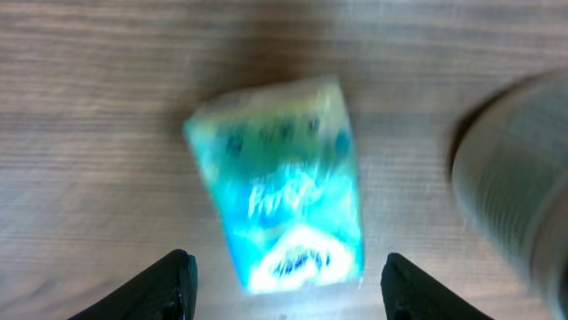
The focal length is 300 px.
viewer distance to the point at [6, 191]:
13.7 cm
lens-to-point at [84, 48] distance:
10.9 cm
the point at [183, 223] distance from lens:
14.0 cm
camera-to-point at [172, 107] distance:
11.6 cm
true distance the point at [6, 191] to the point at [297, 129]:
14.2 cm
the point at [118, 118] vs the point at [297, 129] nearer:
the point at [297, 129]
